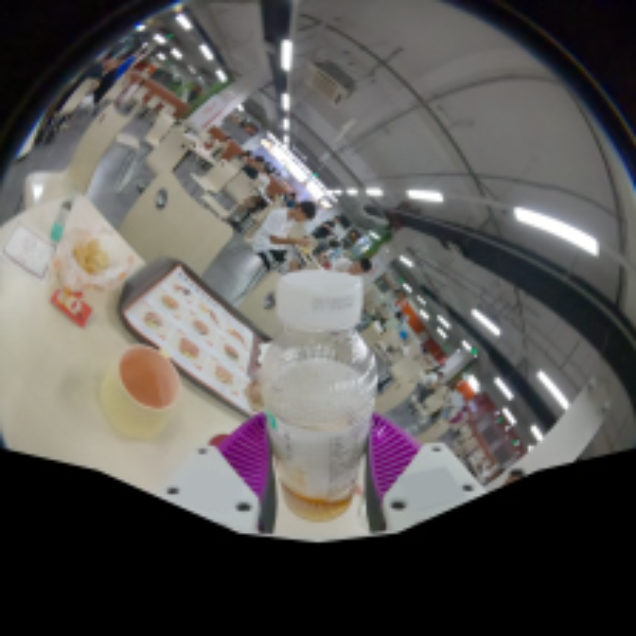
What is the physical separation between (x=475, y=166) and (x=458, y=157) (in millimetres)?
355

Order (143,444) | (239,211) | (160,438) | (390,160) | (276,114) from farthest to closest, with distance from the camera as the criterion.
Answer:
1. (276,114)
2. (390,160)
3. (239,211)
4. (160,438)
5. (143,444)

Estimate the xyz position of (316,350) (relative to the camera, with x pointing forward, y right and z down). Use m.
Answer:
(0.097, -0.001, 0.013)

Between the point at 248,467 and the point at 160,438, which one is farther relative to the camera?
the point at 160,438

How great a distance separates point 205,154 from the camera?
204.6 cm

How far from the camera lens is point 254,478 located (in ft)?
0.259

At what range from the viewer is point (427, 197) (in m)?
3.587

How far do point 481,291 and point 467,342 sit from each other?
190.0cm

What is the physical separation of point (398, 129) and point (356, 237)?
4.219 metres

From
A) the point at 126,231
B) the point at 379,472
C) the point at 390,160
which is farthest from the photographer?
the point at 390,160

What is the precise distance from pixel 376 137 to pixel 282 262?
4.048 metres

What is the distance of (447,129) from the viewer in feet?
8.103

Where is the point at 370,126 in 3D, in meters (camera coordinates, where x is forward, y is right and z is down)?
(3.987, 1.102, -4.035)

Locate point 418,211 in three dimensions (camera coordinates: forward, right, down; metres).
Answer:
(5.712, 2.630, -2.769)

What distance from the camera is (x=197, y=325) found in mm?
478

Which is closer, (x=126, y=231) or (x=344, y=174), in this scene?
(x=126, y=231)

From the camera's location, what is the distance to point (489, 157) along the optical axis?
222.5 cm

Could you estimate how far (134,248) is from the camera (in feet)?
1.984

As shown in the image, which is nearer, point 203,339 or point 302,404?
point 302,404

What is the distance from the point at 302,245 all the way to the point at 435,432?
2.344 metres

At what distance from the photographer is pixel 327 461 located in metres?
0.103

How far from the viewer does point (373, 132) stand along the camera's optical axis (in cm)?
412.7

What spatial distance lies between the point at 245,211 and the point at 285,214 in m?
2.432
